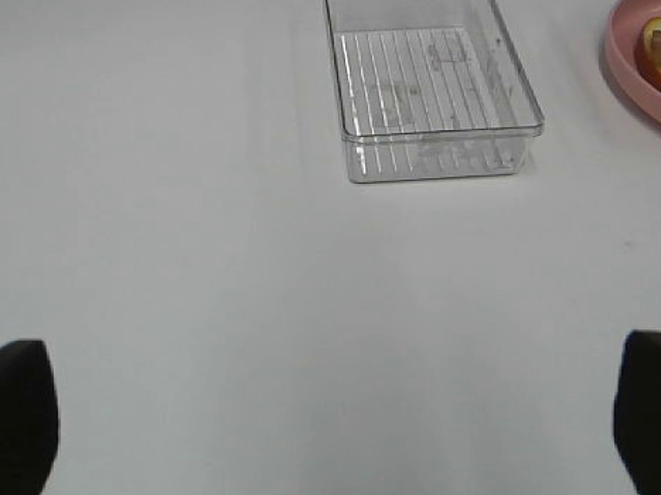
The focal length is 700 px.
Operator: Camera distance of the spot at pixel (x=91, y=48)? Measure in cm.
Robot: Relative to the camera, the spot at pixel (x=91, y=48) sits at a depth of 56.4 cm.
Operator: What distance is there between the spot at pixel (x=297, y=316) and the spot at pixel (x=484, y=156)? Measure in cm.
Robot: A string stretched from the spot at pixel (x=297, y=316) to the spot at pixel (x=484, y=156) would measure 16.9 cm.
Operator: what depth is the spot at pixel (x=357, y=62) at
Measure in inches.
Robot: The distance between the lens and the spot at pixel (x=357, y=62) is 22.0 in.
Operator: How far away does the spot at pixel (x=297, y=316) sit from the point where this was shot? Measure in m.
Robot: Along the camera's viewing axis, the spot at pixel (x=297, y=316) is 0.415 m out.
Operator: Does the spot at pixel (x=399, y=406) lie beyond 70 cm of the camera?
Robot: No.
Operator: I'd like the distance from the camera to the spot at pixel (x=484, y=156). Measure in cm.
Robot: The spot at pixel (x=484, y=156) is at a depth of 46.9 cm.
